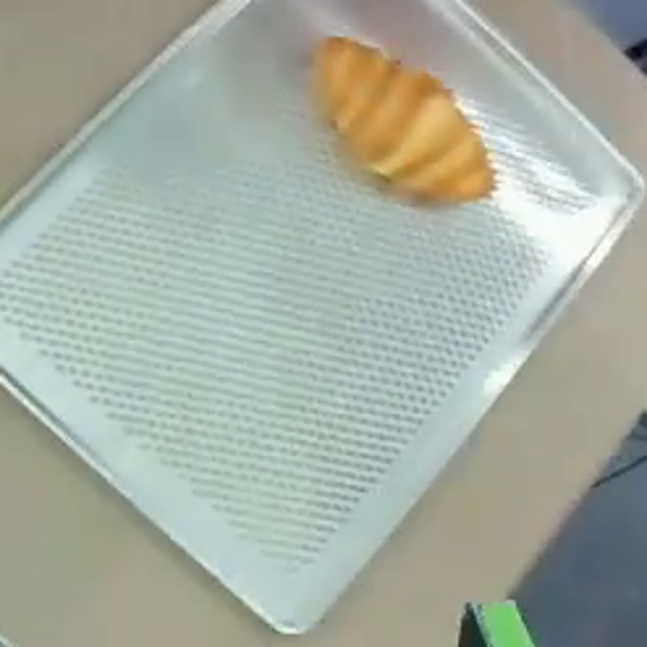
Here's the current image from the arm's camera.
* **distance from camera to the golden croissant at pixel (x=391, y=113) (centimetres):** 57
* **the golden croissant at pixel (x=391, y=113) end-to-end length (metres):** 0.14
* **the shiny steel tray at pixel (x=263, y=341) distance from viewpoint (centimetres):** 58
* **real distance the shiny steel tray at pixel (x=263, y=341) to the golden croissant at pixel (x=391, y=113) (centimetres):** 16
